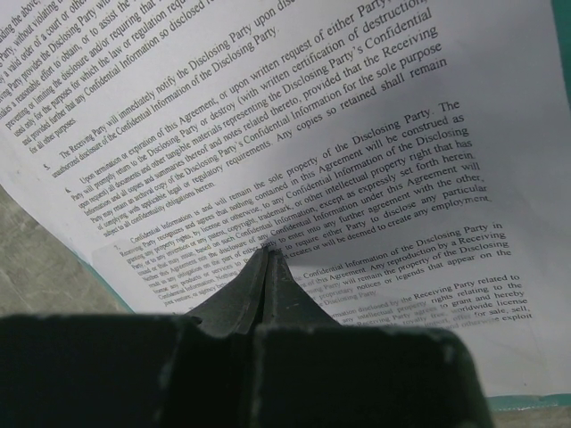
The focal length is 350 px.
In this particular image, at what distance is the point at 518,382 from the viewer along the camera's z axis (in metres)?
0.159

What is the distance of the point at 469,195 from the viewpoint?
117mm

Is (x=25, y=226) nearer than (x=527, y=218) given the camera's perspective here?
No

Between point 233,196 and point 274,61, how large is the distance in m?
0.053

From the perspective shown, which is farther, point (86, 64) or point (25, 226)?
point (25, 226)

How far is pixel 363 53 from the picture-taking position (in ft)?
0.335

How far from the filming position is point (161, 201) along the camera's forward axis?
0.491 ft

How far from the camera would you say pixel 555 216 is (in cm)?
11.5

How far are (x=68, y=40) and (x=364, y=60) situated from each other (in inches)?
3.99

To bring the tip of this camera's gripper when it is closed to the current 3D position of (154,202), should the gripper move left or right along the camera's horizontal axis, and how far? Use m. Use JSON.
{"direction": "left", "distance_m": 0.050}

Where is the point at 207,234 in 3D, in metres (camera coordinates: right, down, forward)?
(-0.034, 0.008, 0.154)

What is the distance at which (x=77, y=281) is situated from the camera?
0.641 ft

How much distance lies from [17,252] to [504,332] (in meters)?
0.249

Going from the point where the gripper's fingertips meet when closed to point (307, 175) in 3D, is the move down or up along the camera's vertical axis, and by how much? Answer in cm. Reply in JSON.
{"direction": "up", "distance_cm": 3.3}

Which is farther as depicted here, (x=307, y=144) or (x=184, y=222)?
(x=184, y=222)

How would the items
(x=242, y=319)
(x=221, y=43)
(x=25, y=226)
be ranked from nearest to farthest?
(x=242, y=319), (x=221, y=43), (x=25, y=226)

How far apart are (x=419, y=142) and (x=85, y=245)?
0.531 ft

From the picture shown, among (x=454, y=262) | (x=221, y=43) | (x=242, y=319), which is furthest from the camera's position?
(x=454, y=262)

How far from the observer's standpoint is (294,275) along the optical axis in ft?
0.509

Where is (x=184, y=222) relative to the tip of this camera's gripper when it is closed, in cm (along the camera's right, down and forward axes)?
(-3.8, -1.5, 0.3)

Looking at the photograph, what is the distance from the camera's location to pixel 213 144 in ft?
0.424

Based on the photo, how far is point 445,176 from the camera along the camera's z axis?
0.381 feet

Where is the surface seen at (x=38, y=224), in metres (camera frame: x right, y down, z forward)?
(-0.126, 0.004, 0.177)

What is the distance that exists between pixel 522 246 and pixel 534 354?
59 millimetres

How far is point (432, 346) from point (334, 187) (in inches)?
3.87

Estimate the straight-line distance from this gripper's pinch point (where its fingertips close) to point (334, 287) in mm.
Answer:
31

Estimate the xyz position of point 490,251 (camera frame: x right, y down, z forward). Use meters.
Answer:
(0.075, 0.013, 0.127)
